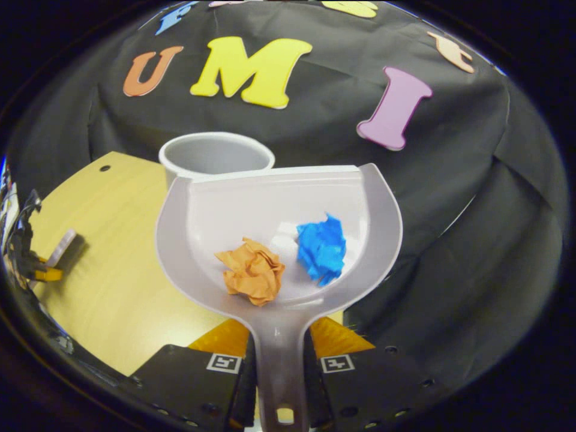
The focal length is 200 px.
Question: Find the distance between point column 431, row 249 and the camera. Use millimetres.
Answer: 631

Question: Please determine whether point column 374, row 153 is closer to the camera than point column 305, row 330.
Answer: no

Question: which is deeper point column 278, row 126 or point column 194, row 249
Answer: point column 278, row 126

Question: Note to self: check how much farther point column 148, row 177 is from the camera than point column 117, row 237. Use millimetres.
Answer: 212

Question: how far point column 431, row 249 from point column 305, row 330
Use millimetres.
Answer: 784

Question: Could you work out the distance between point column 117, row 237 and point column 148, row 177, in millimetres?
Answer: 315

Question: distance point column 194, row 249 and point column 374, row 153
Use millimetres.
Answer: 542

